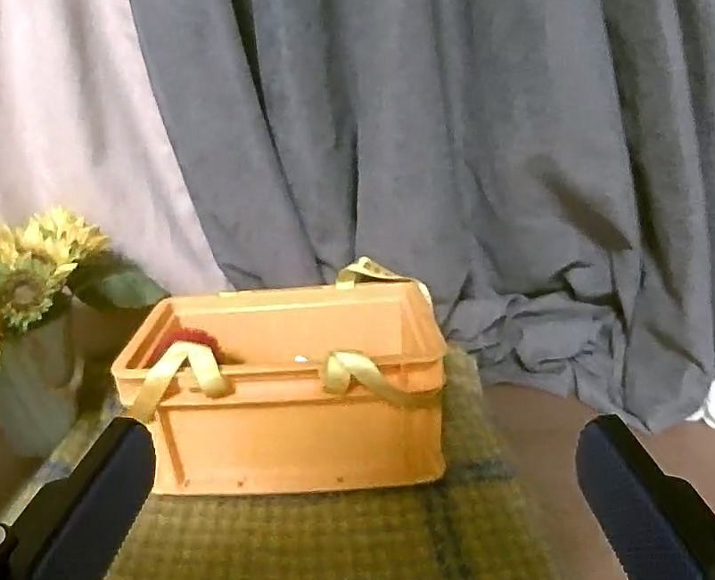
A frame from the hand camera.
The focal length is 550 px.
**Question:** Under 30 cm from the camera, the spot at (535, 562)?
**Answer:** nope

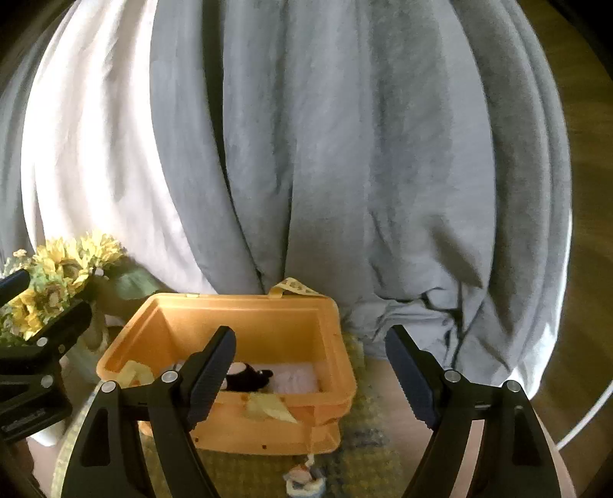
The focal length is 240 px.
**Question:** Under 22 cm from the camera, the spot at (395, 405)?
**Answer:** nope

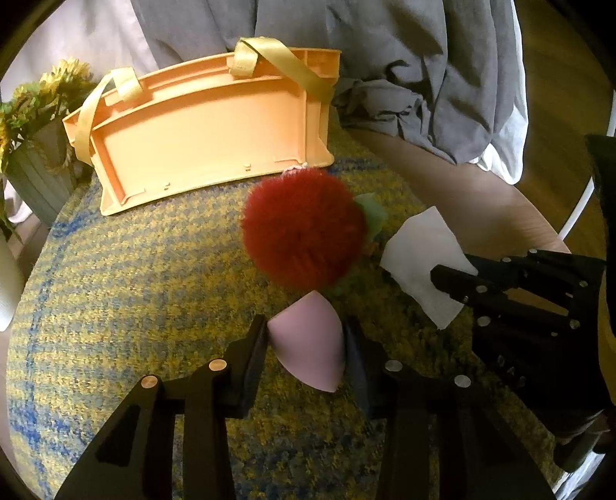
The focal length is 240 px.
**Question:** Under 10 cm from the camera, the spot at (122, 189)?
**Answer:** nope

